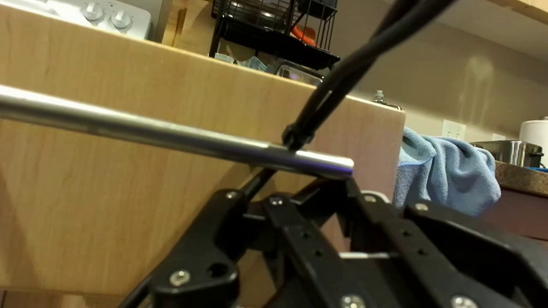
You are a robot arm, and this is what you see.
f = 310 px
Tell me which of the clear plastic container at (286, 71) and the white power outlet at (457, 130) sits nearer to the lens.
the clear plastic container
